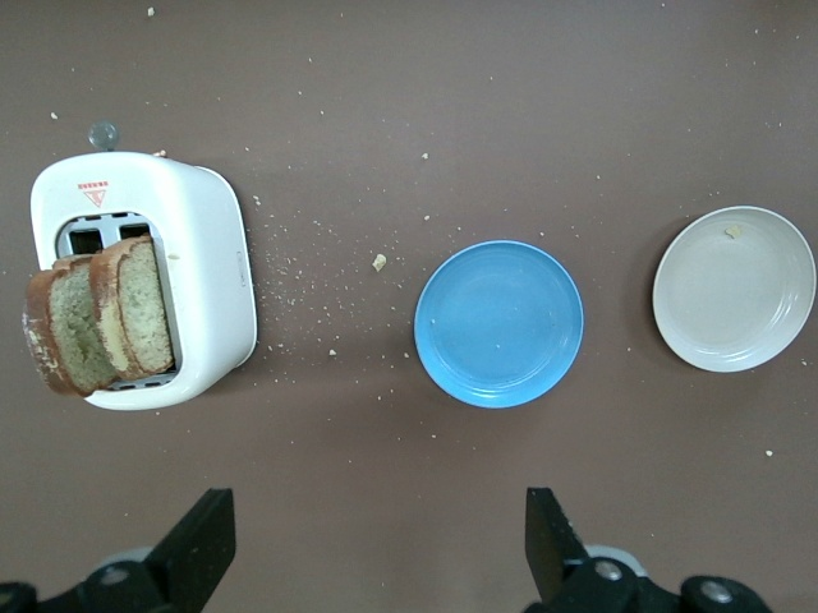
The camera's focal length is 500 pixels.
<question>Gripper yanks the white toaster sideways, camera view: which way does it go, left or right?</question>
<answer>right</answer>
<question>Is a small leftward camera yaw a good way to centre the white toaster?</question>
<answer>yes</answer>
